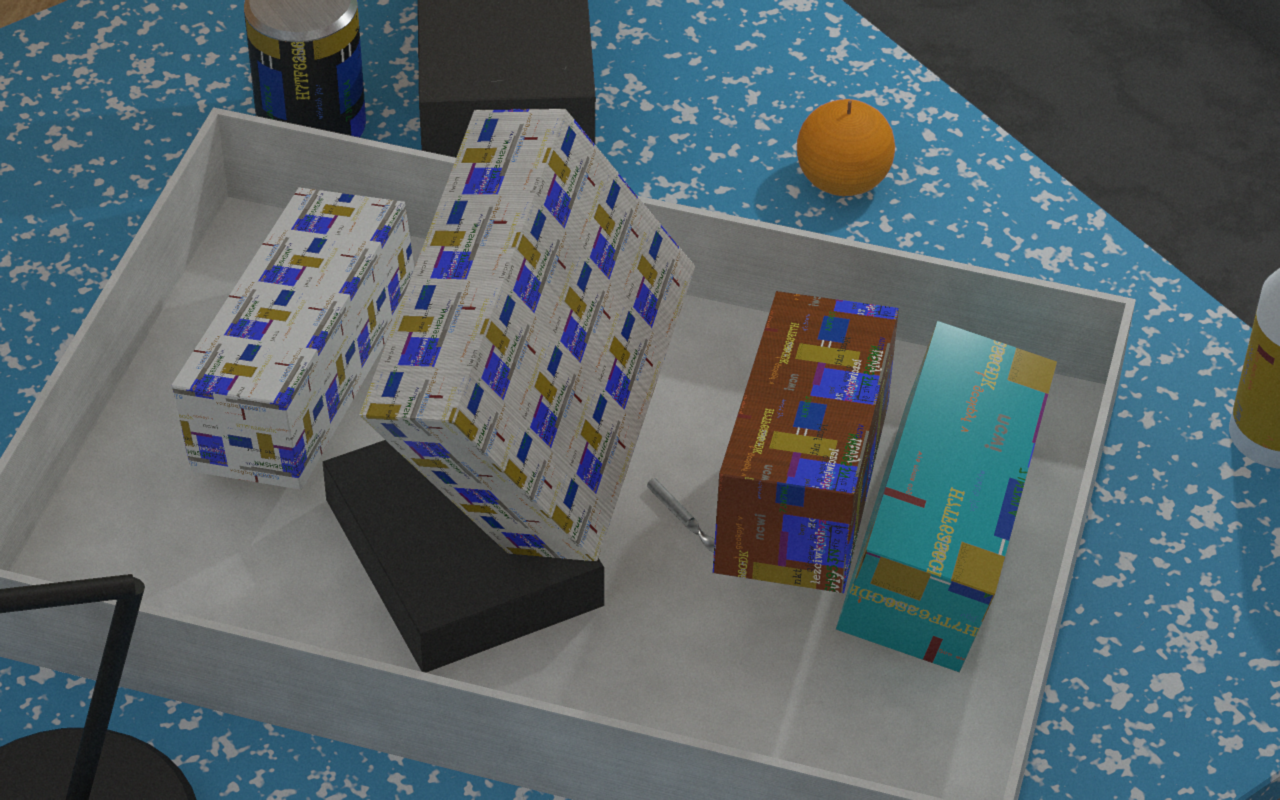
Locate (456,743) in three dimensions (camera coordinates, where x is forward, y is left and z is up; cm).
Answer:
(154.1, 10.0, -18.7)

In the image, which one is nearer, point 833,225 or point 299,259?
point 299,259

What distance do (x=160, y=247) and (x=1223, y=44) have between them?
1.65 meters

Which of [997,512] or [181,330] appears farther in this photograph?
[181,330]

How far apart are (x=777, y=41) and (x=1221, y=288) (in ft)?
3.21

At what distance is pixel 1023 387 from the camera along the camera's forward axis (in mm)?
1656

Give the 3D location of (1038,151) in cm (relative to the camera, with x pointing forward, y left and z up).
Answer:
(297.3, -41.9, 26.1)

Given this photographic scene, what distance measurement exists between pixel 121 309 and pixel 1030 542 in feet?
1.87

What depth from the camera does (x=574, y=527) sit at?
156.4 cm

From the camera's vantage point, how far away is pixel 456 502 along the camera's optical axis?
1.57m

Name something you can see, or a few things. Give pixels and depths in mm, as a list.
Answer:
- box (531, 335): 1520 mm

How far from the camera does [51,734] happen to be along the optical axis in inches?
61.06

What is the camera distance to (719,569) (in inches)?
61.19

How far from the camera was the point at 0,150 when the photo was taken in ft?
6.25

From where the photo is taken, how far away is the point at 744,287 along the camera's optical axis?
1796 mm

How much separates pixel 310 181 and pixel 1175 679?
2.109 feet

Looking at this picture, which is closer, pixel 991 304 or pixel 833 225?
pixel 991 304

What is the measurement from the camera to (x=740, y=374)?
1767 mm
